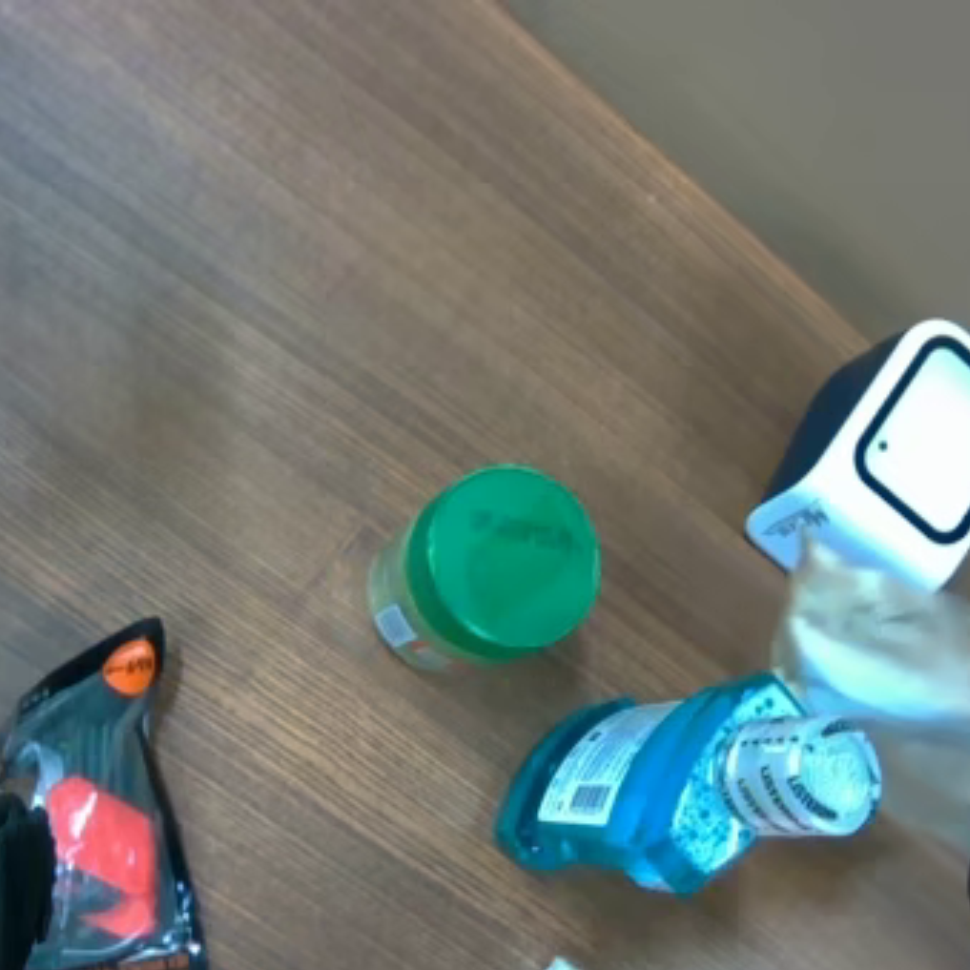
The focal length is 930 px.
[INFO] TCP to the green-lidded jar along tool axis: 20.7 centimeters
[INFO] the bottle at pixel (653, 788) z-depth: 27.9 centimeters
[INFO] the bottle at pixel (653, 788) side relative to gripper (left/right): right
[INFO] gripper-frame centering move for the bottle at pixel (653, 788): right 4.3 centimeters, down 12.3 centimeters
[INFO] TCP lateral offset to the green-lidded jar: left 0.8 centimeters
